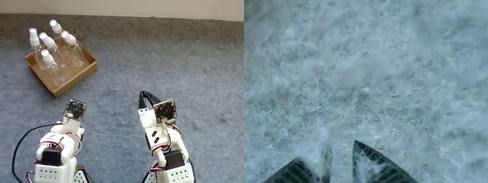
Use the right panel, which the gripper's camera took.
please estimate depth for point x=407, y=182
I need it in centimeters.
I'd say 9.9 cm.
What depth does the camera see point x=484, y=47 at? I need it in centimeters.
I'd say 14.9 cm.
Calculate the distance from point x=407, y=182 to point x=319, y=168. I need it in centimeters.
It's about 3.3 cm.
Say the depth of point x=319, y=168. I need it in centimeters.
Close to 10.8 cm.
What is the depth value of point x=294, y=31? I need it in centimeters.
That's 16.2 cm.
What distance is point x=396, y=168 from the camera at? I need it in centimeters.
Somewhere near 10.4 cm.
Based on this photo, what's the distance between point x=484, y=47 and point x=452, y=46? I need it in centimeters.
They're about 1.5 cm apart.
